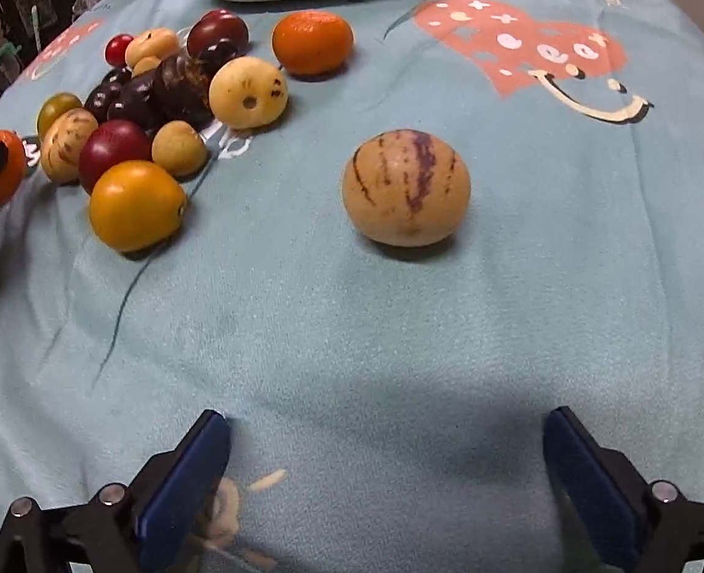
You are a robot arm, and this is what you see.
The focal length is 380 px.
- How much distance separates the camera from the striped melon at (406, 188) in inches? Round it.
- 4 inches
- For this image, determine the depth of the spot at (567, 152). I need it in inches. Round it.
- 6 inches
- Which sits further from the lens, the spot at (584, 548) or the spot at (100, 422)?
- the spot at (100, 422)
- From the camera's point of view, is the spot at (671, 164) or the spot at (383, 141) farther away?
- the spot at (671, 164)
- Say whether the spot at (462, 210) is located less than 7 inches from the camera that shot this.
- yes
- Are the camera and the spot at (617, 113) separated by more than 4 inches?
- yes
